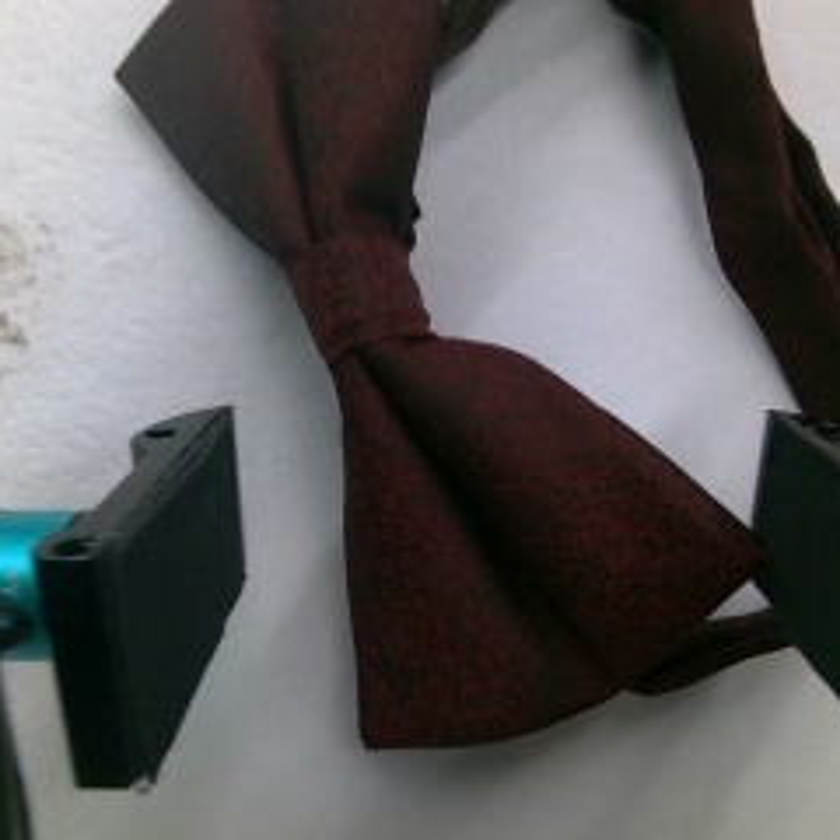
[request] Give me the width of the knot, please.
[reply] Roughly 1.4 cm.
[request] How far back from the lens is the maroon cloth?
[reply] Roughly 8.3 cm.
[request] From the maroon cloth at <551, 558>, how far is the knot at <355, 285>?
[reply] Roughly 3.9 cm.
